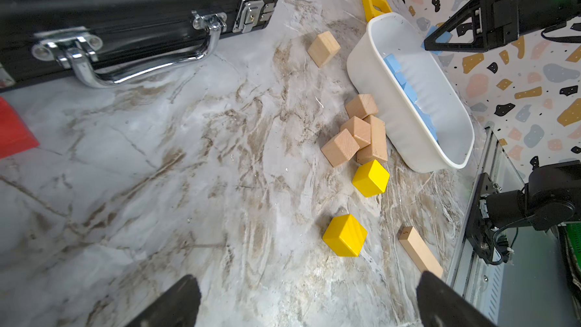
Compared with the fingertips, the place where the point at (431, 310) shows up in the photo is lower.
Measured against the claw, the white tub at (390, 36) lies right.
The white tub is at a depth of 40 centimeters.
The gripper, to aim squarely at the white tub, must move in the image up.
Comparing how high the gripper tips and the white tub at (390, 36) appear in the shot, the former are lower.
